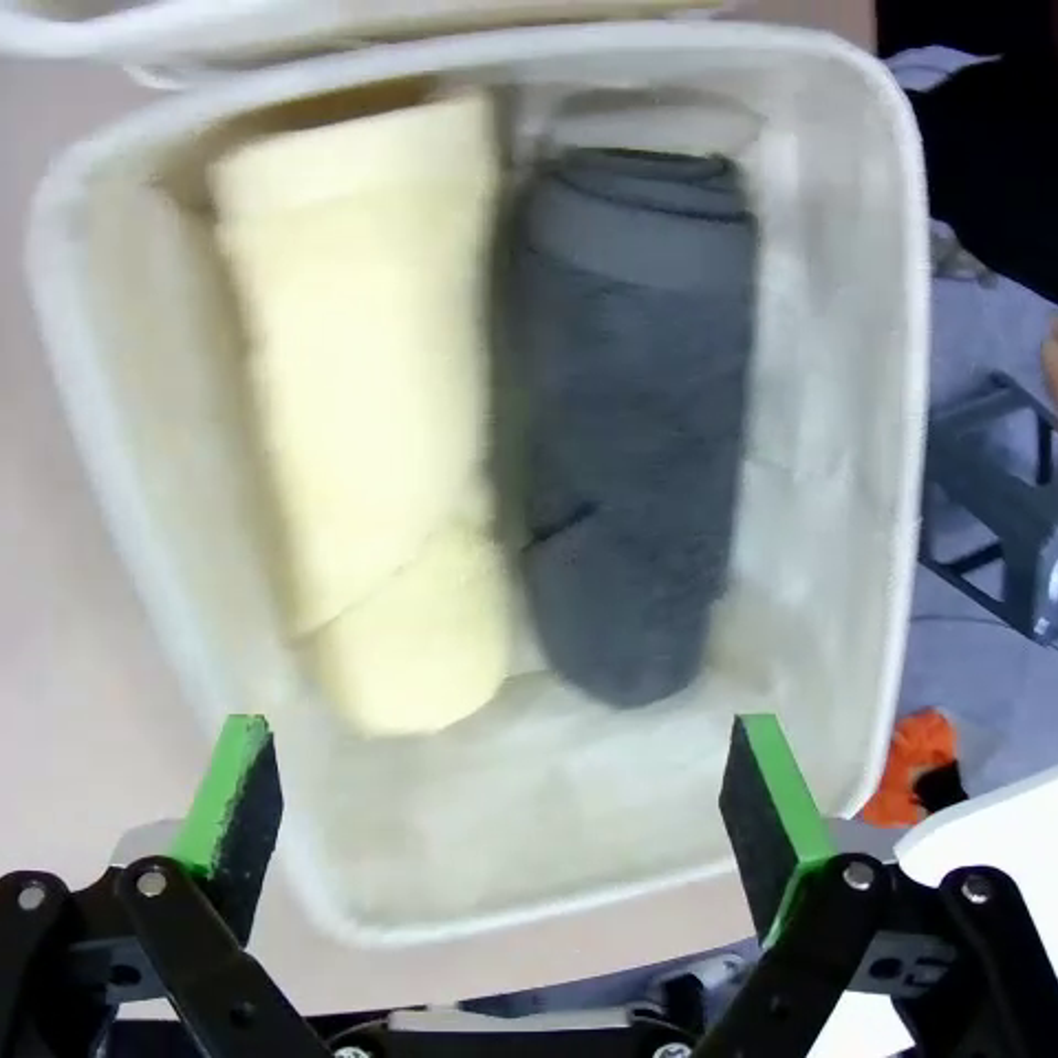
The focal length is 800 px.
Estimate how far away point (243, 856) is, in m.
0.109
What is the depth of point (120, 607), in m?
0.328
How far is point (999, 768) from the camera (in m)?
1.813
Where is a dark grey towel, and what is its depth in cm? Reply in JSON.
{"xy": [631, 270], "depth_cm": 21.3}
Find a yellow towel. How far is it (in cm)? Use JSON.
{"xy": [351, 221], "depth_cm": 19.6}
